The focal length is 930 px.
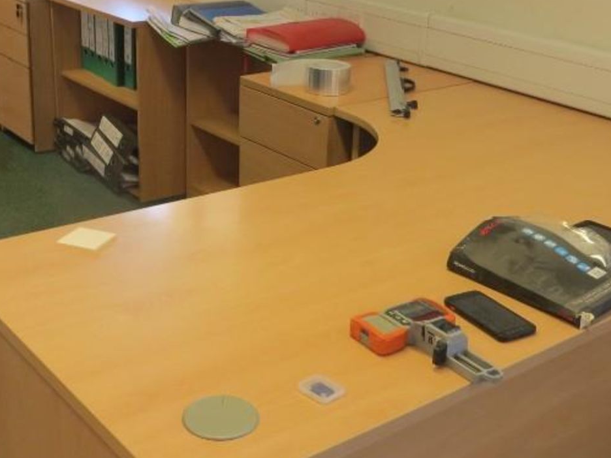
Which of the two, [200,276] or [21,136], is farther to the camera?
[21,136]

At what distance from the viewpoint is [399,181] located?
1947mm

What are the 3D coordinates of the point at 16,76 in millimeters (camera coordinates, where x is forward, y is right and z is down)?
(4174, -1299, -689)

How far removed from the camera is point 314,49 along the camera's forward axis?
289cm

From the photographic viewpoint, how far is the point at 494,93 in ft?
8.76

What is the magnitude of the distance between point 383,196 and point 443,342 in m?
0.64

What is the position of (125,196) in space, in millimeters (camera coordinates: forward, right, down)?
(3753, -727, -131)

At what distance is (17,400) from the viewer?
1466 millimetres

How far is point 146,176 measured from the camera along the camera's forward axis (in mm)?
3664

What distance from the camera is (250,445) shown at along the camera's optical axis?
1092 mm

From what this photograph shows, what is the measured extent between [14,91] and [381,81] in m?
2.17

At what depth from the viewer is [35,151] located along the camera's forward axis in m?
4.21

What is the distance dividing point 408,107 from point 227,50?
4.38 ft

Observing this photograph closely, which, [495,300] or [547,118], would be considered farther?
[547,118]

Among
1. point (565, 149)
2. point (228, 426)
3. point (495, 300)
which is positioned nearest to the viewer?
point (228, 426)

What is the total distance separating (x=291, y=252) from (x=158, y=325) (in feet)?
1.07

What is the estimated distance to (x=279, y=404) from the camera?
1.17m

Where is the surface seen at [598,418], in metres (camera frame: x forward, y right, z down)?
(1.67, 0.52, 0.34)

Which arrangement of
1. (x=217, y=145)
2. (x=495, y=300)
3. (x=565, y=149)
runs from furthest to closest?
(x=217, y=145) → (x=565, y=149) → (x=495, y=300)

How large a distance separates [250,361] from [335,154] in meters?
1.30

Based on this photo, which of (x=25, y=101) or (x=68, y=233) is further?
(x=25, y=101)

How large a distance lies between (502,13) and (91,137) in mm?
1943

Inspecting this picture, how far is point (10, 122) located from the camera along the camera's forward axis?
4.36m
